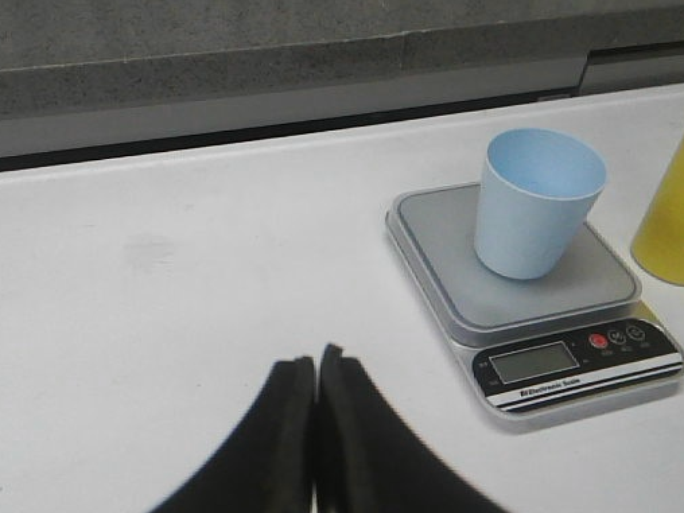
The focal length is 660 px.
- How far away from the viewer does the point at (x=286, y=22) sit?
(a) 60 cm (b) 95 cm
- a
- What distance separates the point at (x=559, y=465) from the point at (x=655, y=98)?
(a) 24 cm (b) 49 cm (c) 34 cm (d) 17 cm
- b
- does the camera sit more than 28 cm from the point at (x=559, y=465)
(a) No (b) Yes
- b
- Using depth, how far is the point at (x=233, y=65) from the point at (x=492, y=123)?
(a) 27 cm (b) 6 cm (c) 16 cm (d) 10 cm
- a
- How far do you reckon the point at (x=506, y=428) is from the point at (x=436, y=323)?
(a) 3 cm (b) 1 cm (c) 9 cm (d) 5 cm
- c
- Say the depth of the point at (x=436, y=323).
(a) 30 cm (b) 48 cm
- b
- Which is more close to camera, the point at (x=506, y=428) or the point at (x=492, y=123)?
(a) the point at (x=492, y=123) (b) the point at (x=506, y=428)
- b
